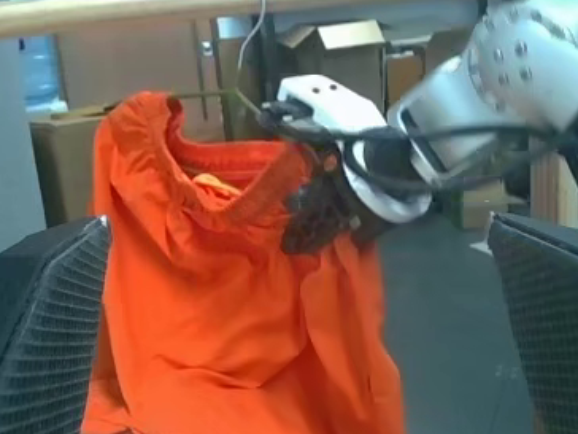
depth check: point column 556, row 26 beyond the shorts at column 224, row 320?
no

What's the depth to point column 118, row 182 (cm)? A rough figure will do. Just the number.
48

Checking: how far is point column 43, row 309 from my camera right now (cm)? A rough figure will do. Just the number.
7

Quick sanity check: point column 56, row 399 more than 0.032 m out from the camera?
yes

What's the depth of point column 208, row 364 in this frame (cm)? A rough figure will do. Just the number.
47

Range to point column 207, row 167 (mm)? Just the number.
500

